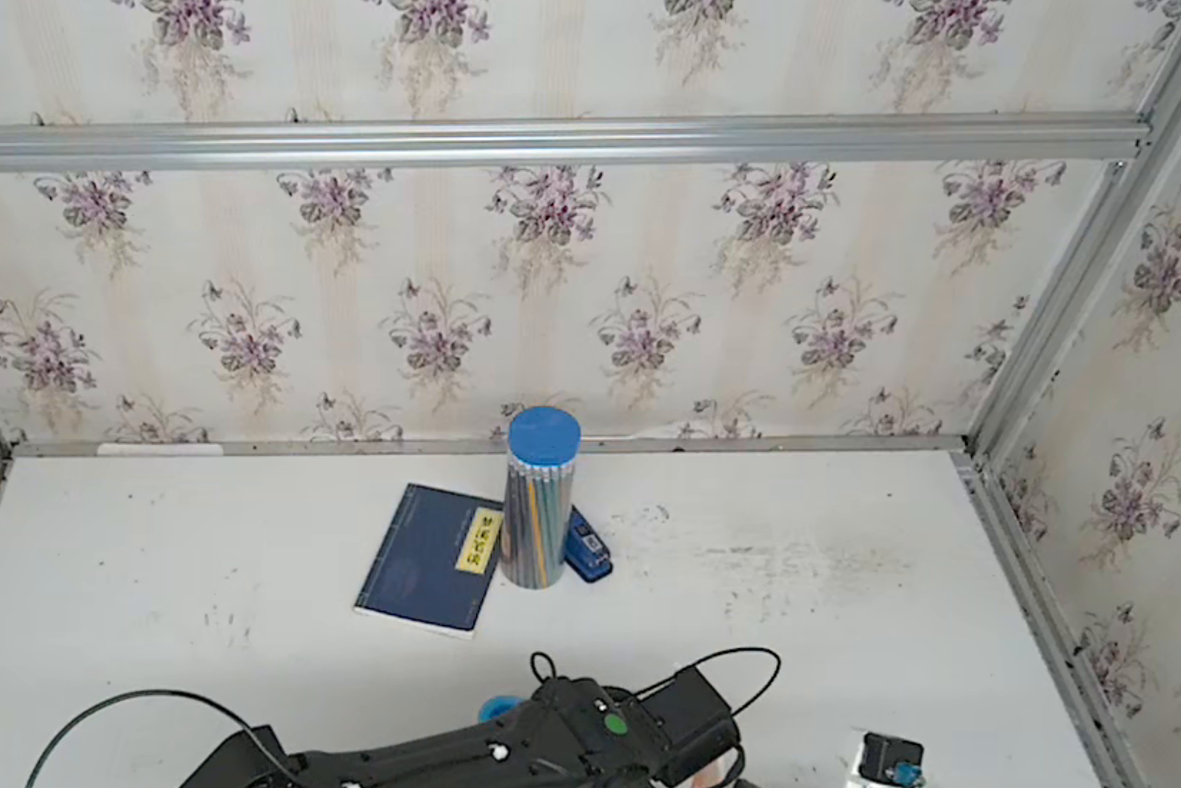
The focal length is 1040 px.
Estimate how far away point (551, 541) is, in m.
1.053
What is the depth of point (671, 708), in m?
0.693
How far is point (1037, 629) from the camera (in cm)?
109.9
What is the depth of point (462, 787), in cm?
55.1
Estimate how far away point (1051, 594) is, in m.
1.164
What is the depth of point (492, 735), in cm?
58.7
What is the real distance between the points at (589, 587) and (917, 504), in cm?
40.4
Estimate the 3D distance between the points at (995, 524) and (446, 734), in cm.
88.5
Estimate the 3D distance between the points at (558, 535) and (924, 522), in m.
0.442
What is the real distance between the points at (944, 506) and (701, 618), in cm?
34.5
